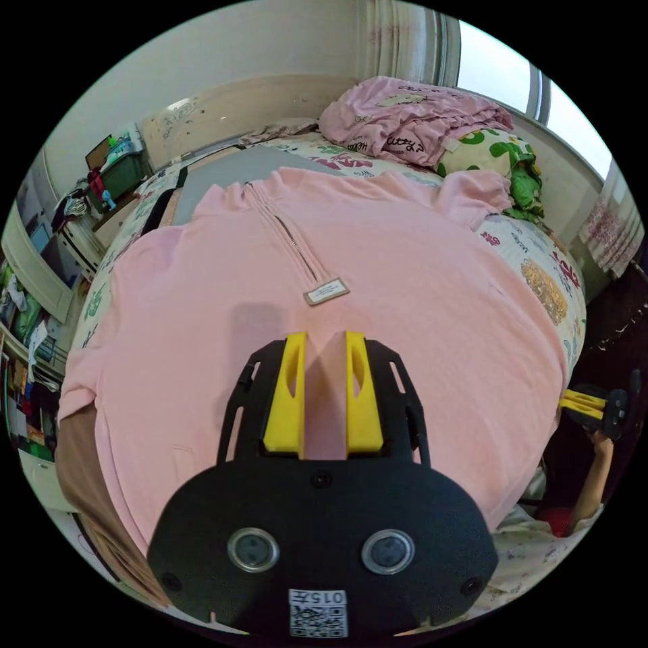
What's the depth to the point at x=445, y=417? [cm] About 20.1 centimeters.
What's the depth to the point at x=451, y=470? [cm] About 17.1 centimeters.
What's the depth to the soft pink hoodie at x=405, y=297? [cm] About 27.7 centimeters.
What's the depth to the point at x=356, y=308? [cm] About 26.7 centimeters.
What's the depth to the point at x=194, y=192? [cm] About 62.3 centimeters.
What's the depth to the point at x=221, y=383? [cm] About 22.9 centimeters.
